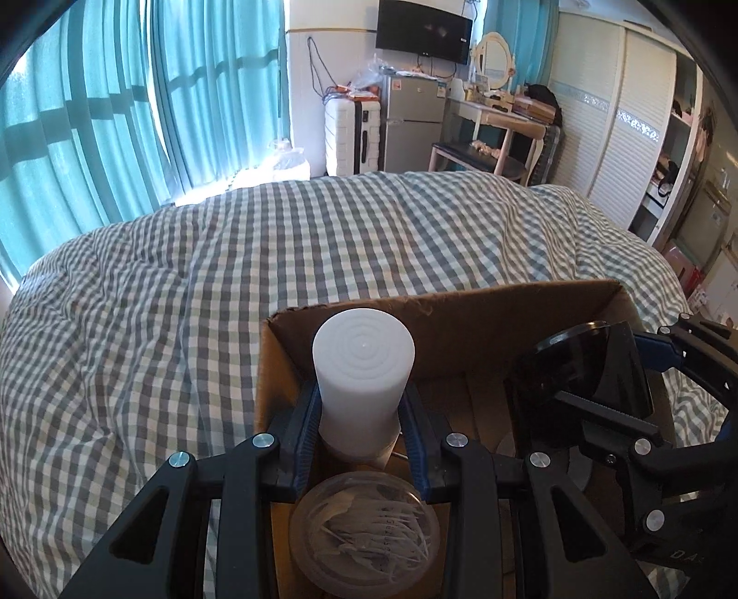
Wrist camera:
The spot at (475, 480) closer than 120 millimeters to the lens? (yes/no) yes
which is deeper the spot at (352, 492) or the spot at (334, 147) spot at (334, 147)
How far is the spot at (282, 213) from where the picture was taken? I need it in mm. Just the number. 334
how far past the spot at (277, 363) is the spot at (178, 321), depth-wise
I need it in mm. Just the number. 120
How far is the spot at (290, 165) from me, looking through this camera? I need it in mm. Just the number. 1311
